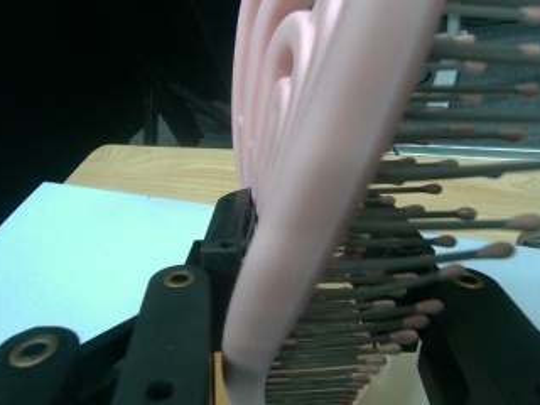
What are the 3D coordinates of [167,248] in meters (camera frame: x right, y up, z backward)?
(-0.091, -0.041, -0.326)

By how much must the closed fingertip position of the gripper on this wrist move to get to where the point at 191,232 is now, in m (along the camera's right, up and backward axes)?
(-0.078, -0.020, -0.218)

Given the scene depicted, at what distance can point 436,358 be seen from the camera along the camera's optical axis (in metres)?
0.066

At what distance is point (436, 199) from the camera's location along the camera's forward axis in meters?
0.290

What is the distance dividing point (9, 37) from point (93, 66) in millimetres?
272

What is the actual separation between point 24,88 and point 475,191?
3.723ft

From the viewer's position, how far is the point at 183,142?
1524 millimetres

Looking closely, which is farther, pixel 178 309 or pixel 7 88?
pixel 7 88

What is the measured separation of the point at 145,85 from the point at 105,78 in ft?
0.468

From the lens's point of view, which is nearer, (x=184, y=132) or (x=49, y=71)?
(x=49, y=71)

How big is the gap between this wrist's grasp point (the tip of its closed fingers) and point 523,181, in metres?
0.254

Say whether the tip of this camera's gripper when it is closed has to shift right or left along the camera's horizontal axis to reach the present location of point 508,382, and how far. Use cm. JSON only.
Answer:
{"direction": "right", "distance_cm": 2.6}

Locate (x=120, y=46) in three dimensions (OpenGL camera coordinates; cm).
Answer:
(-51.3, 53.6, -124.5)

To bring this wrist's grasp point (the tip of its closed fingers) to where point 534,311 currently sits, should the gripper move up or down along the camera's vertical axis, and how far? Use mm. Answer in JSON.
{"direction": "down", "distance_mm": 54}

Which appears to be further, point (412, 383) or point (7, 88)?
point (7, 88)

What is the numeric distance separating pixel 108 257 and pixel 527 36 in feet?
5.516

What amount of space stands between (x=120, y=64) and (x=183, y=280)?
1.427 m

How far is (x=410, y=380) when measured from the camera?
0.197 metres

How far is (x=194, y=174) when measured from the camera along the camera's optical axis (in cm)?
41.7

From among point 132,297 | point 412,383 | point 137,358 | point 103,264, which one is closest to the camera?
point 137,358

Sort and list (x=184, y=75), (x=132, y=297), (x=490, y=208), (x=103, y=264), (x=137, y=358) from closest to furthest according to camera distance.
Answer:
(x=137, y=358)
(x=490, y=208)
(x=132, y=297)
(x=103, y=264)
(x=184, y=75)

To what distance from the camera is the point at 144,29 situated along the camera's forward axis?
1.237m

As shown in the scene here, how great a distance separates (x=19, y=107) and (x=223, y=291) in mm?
1159

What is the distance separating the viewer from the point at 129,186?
44.3 cm

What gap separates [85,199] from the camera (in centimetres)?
42.0

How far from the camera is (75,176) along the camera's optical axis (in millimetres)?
501

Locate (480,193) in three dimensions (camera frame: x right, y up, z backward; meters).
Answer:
(0.162, 0.007, -0.283)
